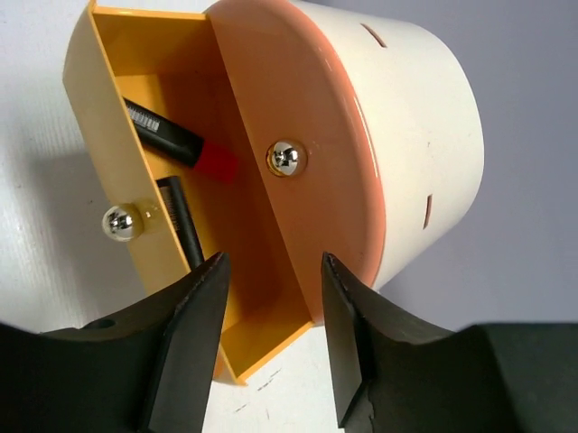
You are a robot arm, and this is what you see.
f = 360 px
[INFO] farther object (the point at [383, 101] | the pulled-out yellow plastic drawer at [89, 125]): pulled-out yellow plastic drawer at [89, 125]
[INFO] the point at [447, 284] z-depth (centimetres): 50.2
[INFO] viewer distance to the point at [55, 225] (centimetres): 30.0
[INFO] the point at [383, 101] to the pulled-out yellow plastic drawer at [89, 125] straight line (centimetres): 17.6
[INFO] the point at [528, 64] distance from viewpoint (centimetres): 38.1
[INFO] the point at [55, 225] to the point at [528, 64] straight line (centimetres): 50.0
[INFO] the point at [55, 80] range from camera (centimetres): 31.8
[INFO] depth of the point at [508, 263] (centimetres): 43.6
